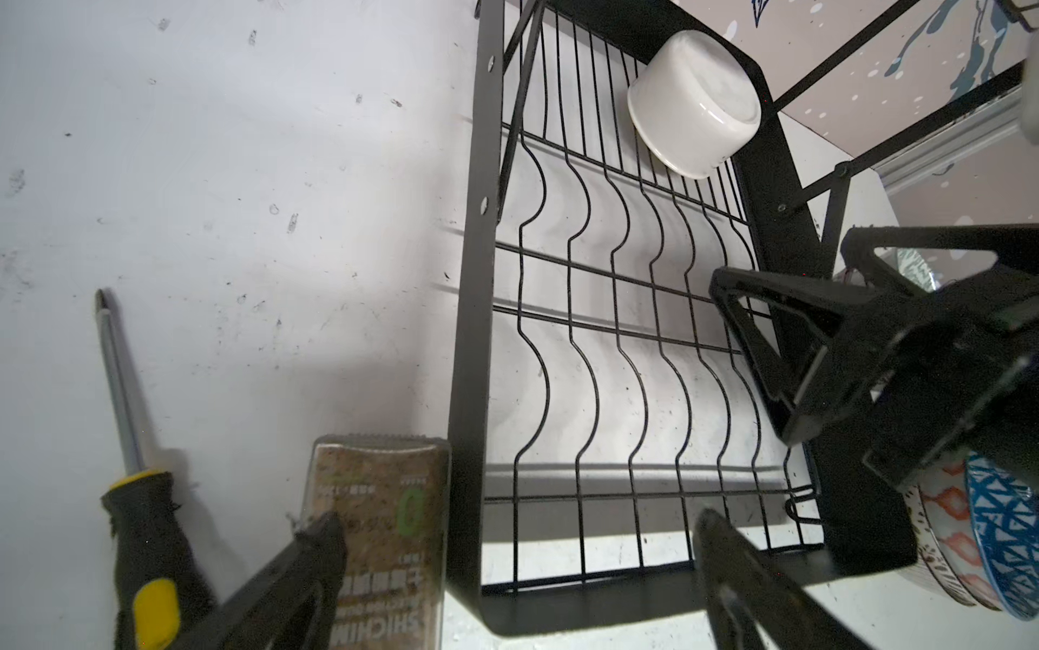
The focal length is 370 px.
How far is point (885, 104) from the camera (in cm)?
57.8
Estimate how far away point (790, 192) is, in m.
0.324
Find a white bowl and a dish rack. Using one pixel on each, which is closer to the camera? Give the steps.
White bowl: at (694, 106), depth ≈ 27.7 cm
Dish rack: at (611, 429), depth ≈ 23.2 cm
Comparison: 23.2 < 27.7
Closer to the camera: dish rack
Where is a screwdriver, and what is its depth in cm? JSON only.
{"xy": [160, 585], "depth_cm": 12.1}
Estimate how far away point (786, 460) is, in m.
0.293
